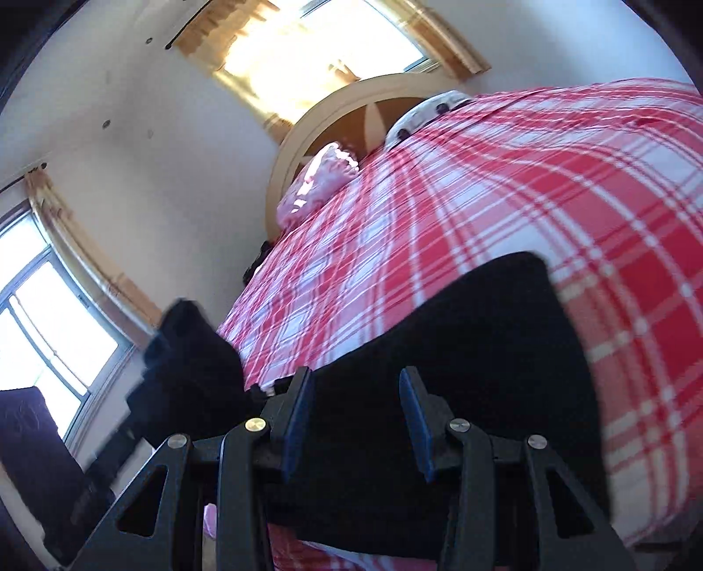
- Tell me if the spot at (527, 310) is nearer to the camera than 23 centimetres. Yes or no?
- yes
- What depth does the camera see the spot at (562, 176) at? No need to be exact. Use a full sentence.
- The picture puts the spot at (562, 176) at a depth of 16 centimetres.
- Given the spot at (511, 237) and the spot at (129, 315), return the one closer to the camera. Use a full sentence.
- Of the spot at (511, 237) and the spot at (129, 315), the lower depth value goes to the spot at (511, 237).
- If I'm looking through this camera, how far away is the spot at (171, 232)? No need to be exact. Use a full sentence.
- The spot at (171, 232) appears at a camera distance of 184 centimetres.
